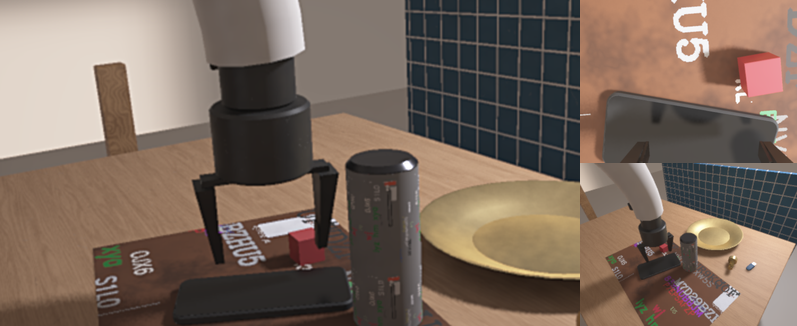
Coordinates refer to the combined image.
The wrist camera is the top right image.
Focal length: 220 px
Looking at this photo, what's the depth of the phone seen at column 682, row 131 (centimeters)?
19.4

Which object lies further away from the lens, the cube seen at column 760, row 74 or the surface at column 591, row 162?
surface at column 591, row 162

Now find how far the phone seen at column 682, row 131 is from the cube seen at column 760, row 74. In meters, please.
0.081

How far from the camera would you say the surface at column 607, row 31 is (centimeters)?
18.0

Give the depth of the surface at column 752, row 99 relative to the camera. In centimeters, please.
19.4

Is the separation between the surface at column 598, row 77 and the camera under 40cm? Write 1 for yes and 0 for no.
1

